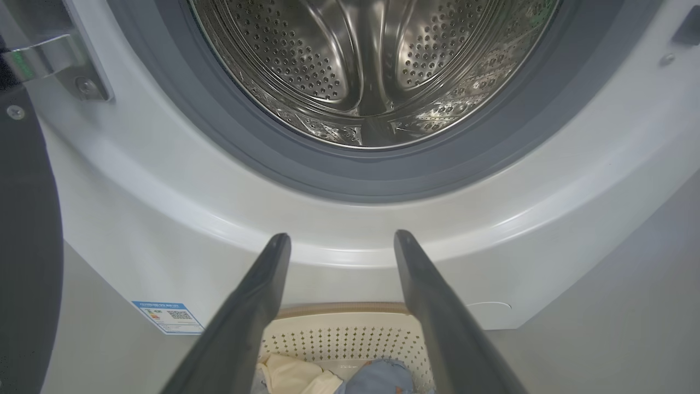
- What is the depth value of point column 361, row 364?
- Point column 361, row 364 lies at roughly 39.8 cm from the camera.
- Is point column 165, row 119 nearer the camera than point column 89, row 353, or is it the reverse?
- Checking point column 165, row 119 against point column 89, row 353, the one with less depth is point column 165, row 119.
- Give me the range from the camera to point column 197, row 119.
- Relative to the camera, point column 197, row 119 sits at a depth of 19.0 cm.
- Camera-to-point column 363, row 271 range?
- Measured from the camera, point column 363, row 271 is 29.8 cm away.
